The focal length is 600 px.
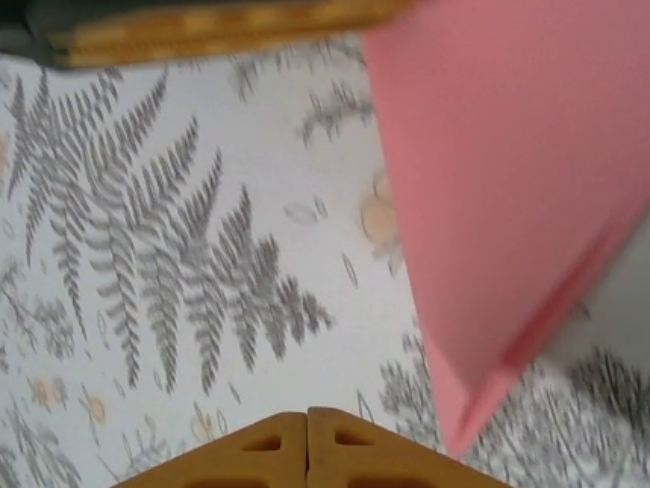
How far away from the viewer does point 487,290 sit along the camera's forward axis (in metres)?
0.113

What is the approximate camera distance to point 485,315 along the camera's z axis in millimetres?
114

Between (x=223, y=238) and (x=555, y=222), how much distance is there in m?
0.086

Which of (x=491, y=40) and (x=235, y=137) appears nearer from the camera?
(x=491, y=40)

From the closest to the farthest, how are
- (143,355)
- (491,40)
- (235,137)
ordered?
(491,40), (235,137), (143,355)

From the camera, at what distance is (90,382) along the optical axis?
21.2cm

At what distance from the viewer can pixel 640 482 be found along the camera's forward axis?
0.340ft

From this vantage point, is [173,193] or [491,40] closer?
[491,40]

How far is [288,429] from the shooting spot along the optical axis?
0.084 m

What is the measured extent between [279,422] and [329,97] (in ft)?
0.240

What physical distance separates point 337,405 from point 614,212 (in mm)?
76

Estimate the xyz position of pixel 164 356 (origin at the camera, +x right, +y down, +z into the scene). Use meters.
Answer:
(-0.049, 0.034, 0.182)

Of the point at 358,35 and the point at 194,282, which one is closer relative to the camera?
the point at 358,35

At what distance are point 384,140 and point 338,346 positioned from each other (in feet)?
0.159

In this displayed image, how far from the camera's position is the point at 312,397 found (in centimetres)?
14.7

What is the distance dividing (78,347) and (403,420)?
0.134 m

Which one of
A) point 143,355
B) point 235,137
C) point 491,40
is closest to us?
point 491,40

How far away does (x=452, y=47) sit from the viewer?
0.363 feet

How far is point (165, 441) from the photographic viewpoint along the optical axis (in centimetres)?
18.8

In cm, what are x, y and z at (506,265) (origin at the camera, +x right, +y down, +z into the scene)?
(3.3, 0.4, 11.0)

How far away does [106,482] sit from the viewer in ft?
0.704

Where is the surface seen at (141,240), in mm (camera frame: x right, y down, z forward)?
(-56, -1, 180)

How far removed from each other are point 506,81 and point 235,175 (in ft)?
0.239
